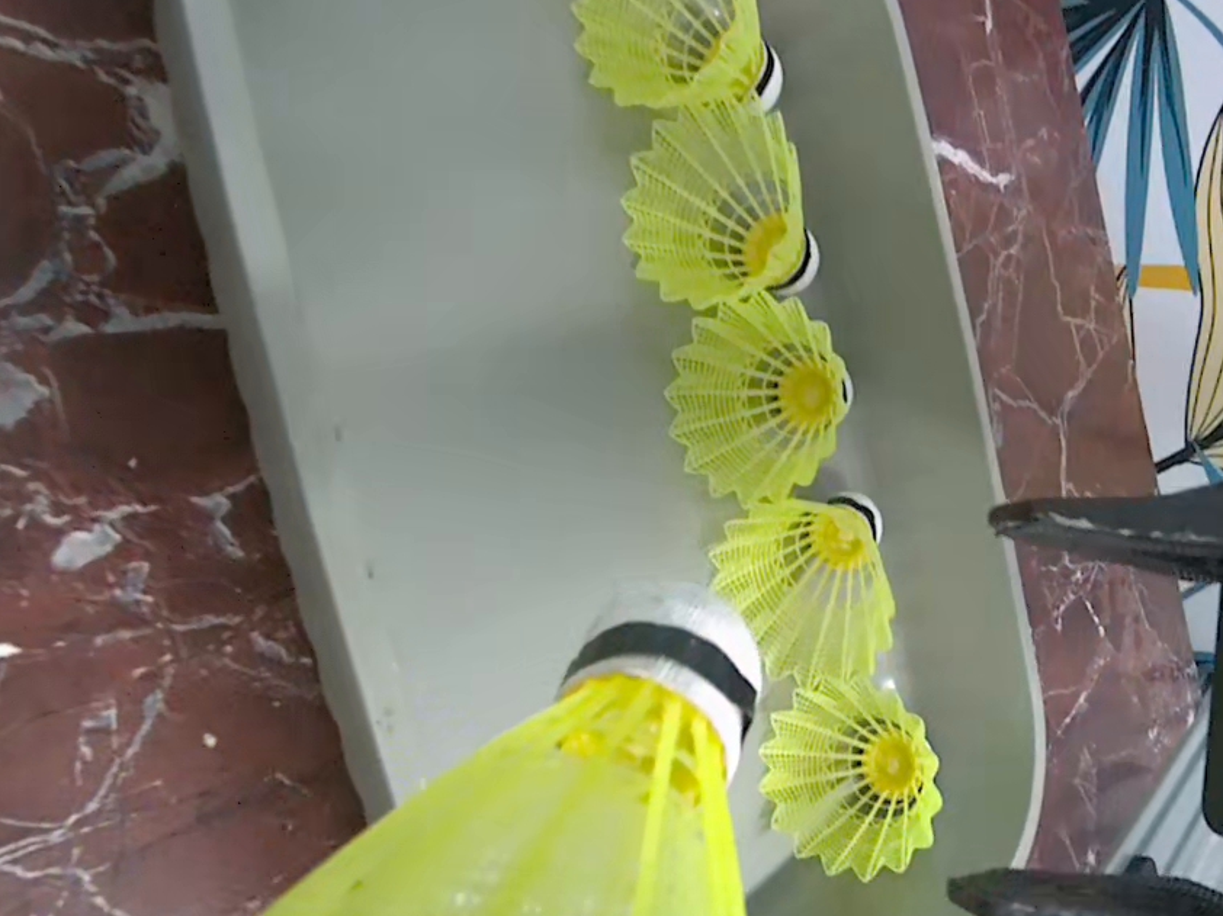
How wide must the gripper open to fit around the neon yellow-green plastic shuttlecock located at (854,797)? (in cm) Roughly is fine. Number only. 6
